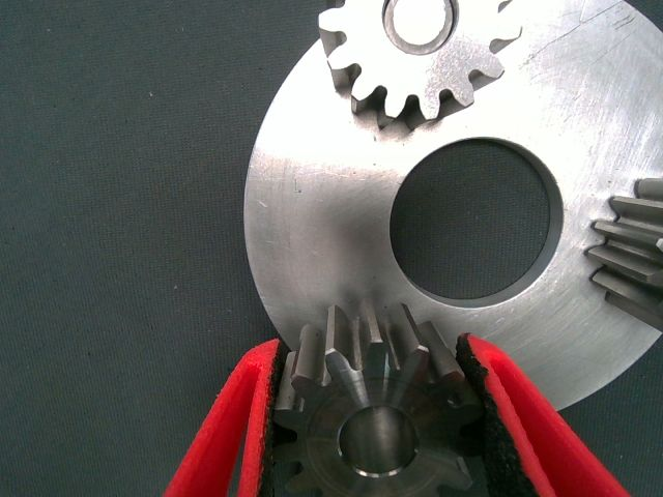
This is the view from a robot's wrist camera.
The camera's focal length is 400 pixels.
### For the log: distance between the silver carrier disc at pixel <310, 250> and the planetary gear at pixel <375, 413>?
2.2 inches

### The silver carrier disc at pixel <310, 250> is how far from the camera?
4.7 inches

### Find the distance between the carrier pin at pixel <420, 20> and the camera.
3.2 inches

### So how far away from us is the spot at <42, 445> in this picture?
5.7 inches

